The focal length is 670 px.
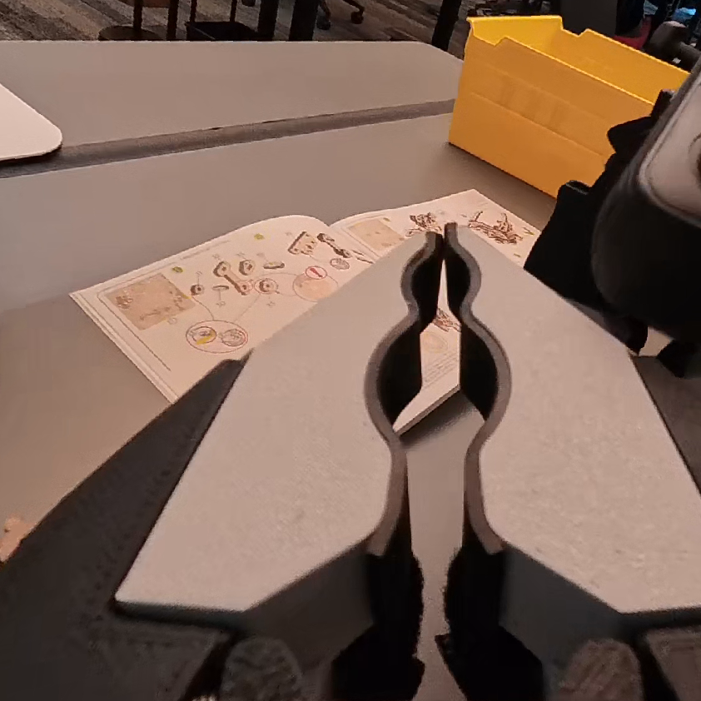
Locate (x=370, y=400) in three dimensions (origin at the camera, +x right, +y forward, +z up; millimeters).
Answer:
(4, 90, -6)

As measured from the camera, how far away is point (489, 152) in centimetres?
54.0

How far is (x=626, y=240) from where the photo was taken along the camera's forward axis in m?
0.097

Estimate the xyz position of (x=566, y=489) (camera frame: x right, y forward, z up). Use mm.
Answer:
(25, 75, -15)

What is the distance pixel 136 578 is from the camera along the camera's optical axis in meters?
0.074

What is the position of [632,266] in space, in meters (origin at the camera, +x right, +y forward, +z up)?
(0.045, 0.098, 0.014)

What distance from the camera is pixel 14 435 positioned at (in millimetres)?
247

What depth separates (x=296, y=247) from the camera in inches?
13.60

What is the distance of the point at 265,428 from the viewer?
0.088 meters

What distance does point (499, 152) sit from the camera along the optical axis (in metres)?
0.535

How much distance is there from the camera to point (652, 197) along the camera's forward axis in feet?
0.297

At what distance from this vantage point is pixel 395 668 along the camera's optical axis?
0.685 feet
